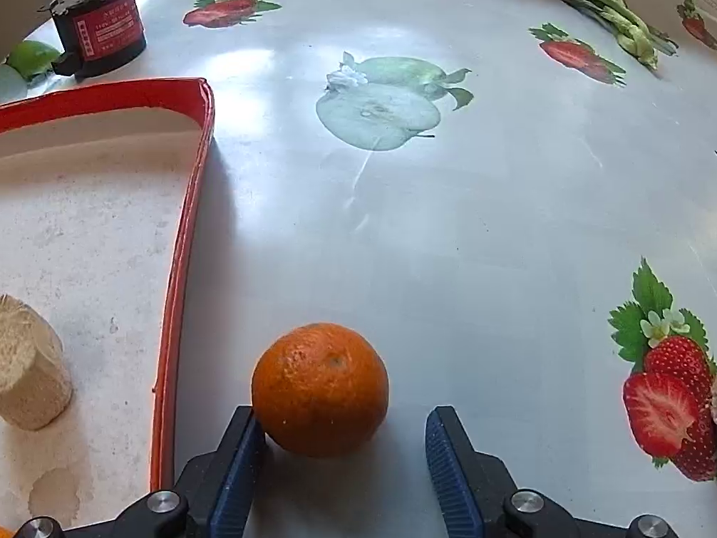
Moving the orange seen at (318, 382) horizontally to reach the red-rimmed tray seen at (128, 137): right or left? left
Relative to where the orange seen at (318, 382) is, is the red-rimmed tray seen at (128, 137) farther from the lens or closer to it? farther
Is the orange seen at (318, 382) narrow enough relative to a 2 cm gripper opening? No
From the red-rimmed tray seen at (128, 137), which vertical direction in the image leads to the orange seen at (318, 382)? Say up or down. down
